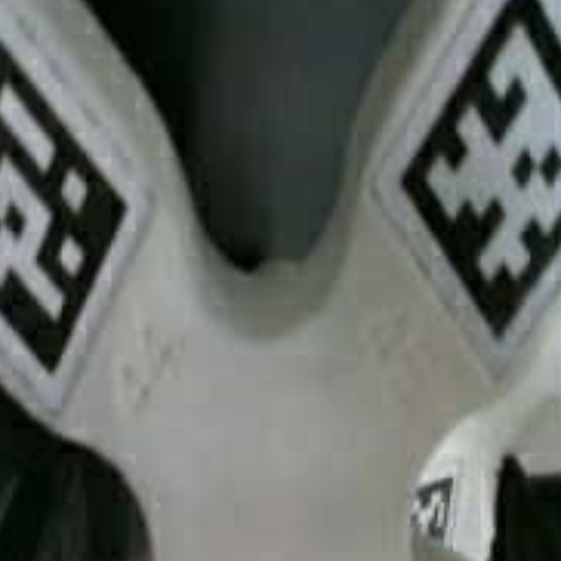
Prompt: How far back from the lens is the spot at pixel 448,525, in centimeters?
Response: 17 centimeters

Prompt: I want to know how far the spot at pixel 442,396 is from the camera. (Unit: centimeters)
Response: 6 centimeters

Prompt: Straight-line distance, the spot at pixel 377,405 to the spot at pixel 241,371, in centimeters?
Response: 2 centimeters

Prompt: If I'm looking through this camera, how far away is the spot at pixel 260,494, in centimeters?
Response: 7 centimeters

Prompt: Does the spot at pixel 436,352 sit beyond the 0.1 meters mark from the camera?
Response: No

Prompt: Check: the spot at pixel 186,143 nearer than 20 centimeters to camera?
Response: Yes

